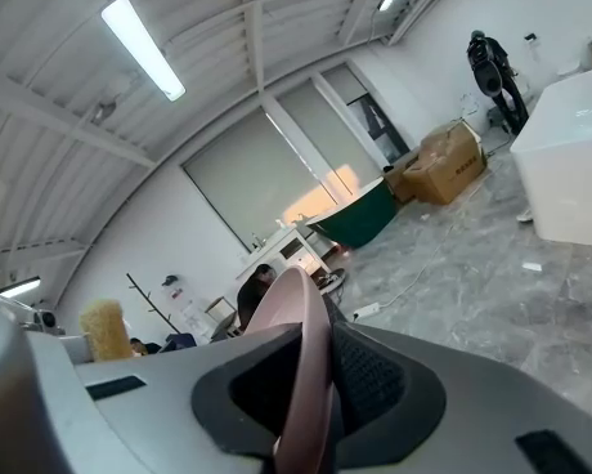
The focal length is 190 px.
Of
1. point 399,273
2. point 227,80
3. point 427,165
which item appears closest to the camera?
point 399,273

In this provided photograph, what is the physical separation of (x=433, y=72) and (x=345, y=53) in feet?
5.947

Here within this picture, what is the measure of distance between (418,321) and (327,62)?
158.31 inches

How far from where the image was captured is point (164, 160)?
2.583 m

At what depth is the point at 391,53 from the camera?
2711 millimetres

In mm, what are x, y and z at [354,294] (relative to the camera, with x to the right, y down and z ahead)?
(525, 530, 1692)

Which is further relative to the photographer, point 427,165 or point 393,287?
point 427,165

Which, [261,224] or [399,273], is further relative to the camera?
[261,224]

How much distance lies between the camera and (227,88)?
2.388 meters

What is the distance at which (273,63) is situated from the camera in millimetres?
2431

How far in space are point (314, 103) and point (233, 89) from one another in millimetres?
1333

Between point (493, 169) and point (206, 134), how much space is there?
151.95 inches

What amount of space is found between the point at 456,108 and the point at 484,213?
10.702 feet

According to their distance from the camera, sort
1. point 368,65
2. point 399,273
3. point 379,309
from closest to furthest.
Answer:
point 379,309
point 399,273
point 368,65

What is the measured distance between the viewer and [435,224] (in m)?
1.590

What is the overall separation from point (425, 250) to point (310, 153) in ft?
7.189

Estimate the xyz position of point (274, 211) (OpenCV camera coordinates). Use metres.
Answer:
(-0.329, -0.383, 2.986)

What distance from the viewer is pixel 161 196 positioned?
8.934 feet

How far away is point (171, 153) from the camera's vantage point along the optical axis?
2646 mm

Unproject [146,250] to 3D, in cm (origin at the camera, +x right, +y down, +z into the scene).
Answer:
(-235.9, 22.5, 275.0)

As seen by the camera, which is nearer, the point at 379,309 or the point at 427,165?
the point at 379,309

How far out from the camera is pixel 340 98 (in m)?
2.772

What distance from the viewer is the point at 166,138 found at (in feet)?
8.025
